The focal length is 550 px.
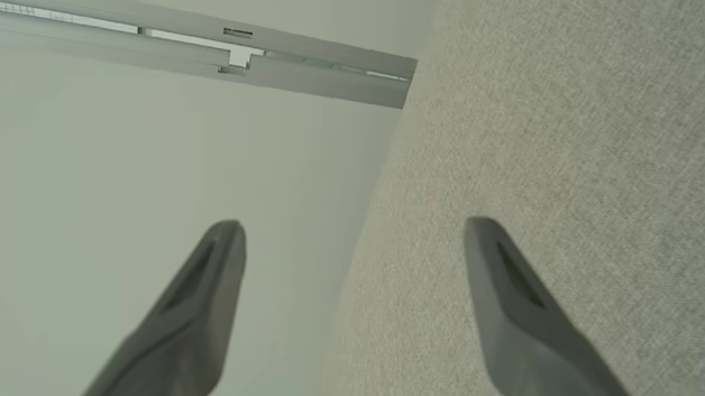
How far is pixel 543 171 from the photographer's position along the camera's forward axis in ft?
0.755

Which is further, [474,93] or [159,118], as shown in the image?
[159,118]

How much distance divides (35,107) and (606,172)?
56.9 cm

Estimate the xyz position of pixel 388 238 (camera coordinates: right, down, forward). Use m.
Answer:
(0.026, 0.029, 0.397)

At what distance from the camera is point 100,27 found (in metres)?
0.548

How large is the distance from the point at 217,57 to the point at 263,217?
0.209 m

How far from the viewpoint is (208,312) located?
0.277 feet

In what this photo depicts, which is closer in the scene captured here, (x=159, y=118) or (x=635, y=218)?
(x=635, y=218)

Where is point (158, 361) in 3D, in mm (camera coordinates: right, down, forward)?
(-27, 23, 75)

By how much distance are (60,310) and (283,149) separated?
14.13 inches

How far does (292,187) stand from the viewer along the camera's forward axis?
0.678 meters

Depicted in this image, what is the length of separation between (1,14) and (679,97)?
587mm

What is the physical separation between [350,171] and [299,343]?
12.06 inches

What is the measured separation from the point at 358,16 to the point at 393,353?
38.2cm

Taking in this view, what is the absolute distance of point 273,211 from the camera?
2.265ft

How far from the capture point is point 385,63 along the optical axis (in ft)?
2.037

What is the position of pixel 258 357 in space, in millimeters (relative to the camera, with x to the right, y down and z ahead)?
(-144, 244, 839)

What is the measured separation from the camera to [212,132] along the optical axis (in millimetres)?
621

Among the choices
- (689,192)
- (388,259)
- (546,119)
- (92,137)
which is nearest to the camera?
(689,192)

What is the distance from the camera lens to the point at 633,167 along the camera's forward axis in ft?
0.612

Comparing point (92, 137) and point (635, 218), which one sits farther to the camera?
point (92, 137)

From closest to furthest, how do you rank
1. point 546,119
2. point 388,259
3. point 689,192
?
point 689,192
point 546,119
point 388,259

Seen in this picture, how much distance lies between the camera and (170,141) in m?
0.615
